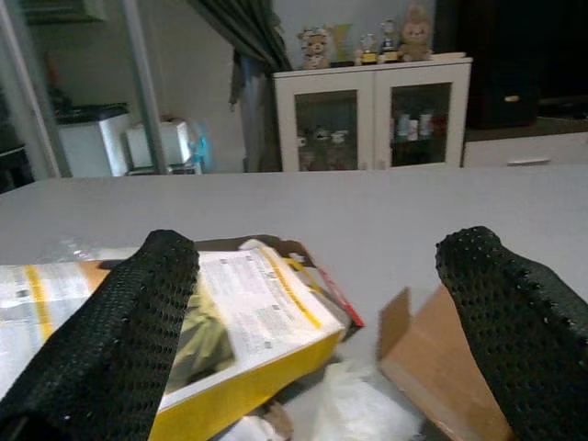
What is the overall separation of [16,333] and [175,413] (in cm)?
7.2

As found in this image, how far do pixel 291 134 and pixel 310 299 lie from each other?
1.130m

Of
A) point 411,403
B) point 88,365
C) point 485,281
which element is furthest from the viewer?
point 411,403

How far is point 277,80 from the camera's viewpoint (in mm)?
1229

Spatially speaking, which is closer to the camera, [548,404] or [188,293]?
[548,404]

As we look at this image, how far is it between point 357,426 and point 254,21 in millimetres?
1541

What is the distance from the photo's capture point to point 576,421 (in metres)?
0.058

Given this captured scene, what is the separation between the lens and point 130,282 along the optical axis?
68mm

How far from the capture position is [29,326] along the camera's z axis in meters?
0.149

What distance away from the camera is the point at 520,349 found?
2.72 inches

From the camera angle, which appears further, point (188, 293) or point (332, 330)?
point (332, 330)

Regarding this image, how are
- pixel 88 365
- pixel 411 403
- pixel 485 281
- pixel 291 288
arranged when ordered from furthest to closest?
pixel 291 288 → pixel 411 403 → pixel 485 281 → pixel 88 365

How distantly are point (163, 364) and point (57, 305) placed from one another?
4.23 inches

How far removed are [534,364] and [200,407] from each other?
144mm

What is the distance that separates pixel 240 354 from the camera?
17.6cm

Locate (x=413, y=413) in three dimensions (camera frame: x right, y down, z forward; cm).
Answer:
(5.6, 9.2, 17.1)

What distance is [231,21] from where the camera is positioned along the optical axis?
4.653 feet

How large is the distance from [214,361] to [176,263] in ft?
0.338

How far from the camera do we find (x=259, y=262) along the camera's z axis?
22.8 cm

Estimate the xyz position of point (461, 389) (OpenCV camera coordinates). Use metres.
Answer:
(0.083, 0.085, 0.182)

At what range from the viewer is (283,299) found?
0.211 metres

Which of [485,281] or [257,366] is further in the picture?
[257,366]

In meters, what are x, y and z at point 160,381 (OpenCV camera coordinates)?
(-0.028, 0.034, 0.076)
